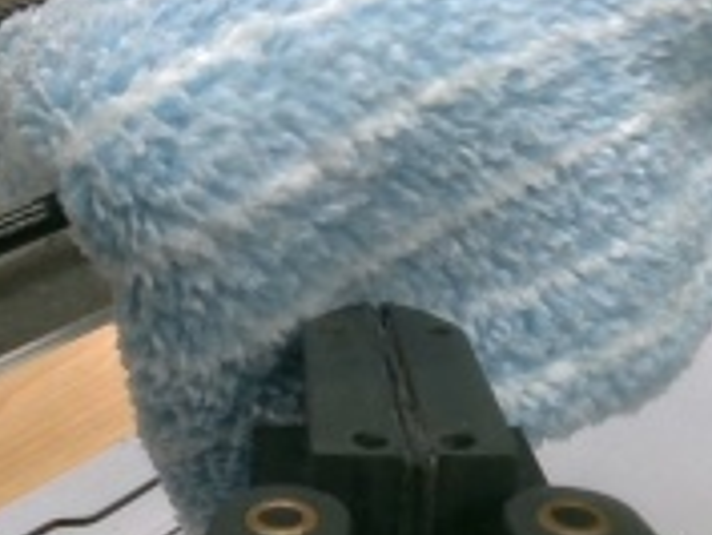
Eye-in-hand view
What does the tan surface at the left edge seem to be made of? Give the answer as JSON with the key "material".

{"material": "wood"}

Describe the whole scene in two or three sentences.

A fluffy light-blue cloth with white stripes fills most of the view, with a dark gripper in front of it at the bottom. A tan, wood-like surface and a dark strip show at the left. There are pale areas at the lower left and lower right, and a dark curved line runs across the one on the left.

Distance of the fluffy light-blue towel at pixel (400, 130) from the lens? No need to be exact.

5 inches

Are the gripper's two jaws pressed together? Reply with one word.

Yes

